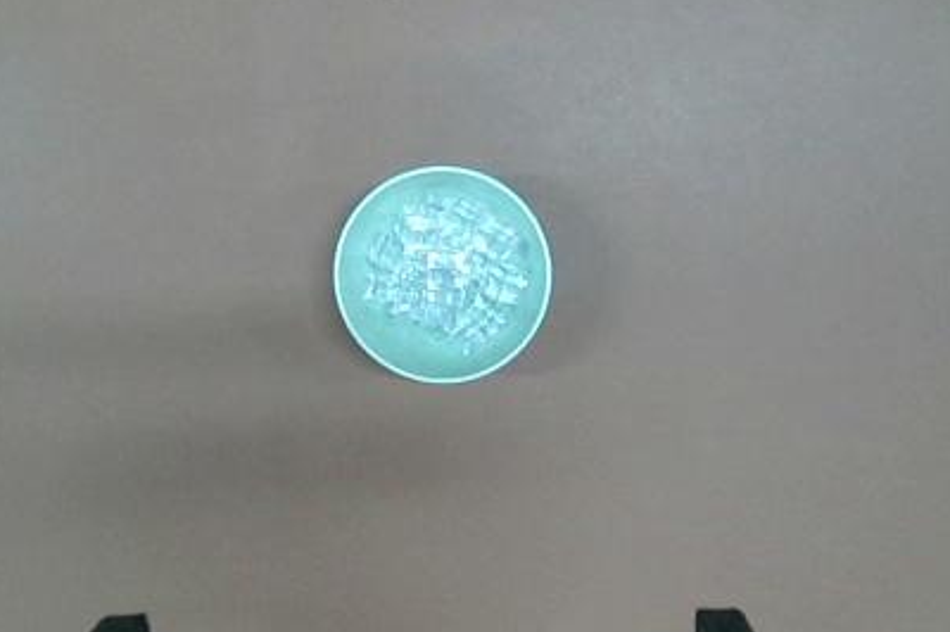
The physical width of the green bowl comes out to 13.6 cm.
